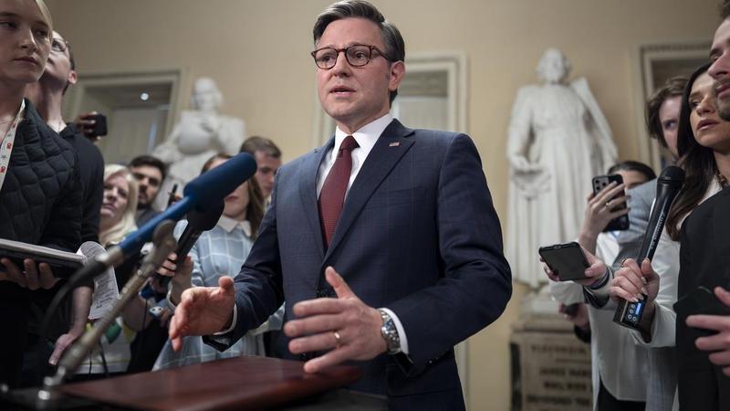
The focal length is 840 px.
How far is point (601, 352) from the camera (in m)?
2.128
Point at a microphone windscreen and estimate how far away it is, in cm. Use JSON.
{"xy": [220, 181], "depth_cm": 132.2}
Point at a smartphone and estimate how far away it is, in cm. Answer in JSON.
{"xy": [602, 184], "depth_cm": 220.4}
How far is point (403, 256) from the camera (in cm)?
154.4
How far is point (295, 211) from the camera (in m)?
1.657
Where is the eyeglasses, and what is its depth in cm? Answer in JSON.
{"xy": [350, 55], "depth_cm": 170.9}
